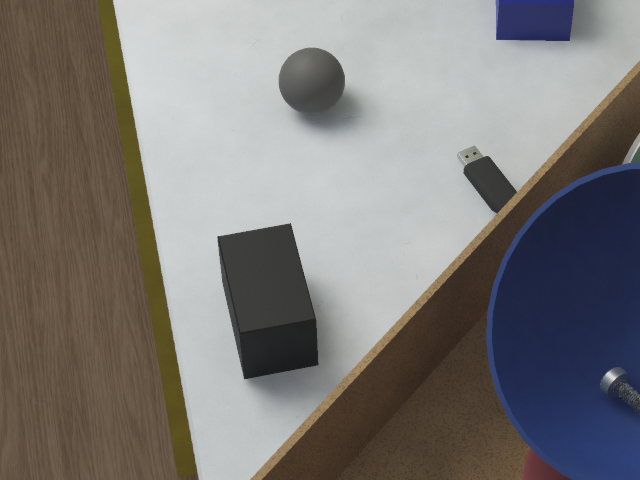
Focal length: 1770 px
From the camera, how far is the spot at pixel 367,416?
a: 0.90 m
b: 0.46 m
a

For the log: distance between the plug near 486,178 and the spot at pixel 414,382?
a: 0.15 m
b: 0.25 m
a

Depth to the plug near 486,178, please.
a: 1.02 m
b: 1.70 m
a

